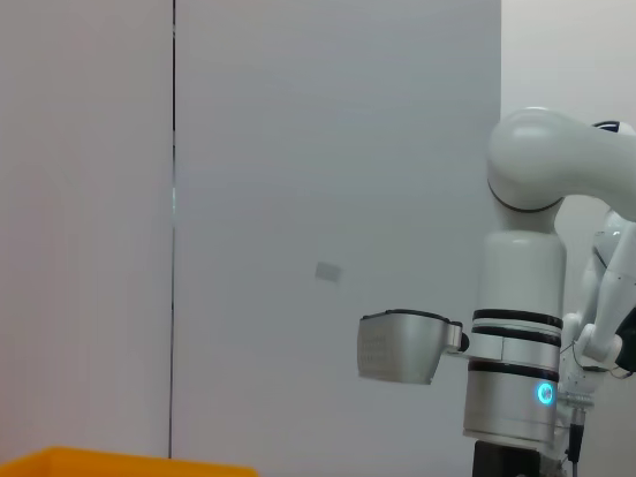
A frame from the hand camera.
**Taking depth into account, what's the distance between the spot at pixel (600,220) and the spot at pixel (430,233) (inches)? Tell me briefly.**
Around 64.1 inches.

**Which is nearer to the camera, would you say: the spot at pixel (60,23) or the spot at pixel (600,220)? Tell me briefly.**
Closer: the spot at pixel (60,23)

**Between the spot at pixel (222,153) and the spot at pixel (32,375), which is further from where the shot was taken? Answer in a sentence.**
The spot at pixel (222,153) lies farther out.

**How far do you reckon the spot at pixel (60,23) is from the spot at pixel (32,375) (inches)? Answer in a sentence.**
My estimate is 12.7 inches.

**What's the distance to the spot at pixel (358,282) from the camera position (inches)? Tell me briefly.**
Depth: 33.3 inches.

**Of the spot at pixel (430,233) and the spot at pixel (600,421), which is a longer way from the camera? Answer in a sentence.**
The spot at pixel (600,421) is the farther one.

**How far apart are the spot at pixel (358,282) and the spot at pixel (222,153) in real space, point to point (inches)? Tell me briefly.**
About 9.2 inches, straight-line.

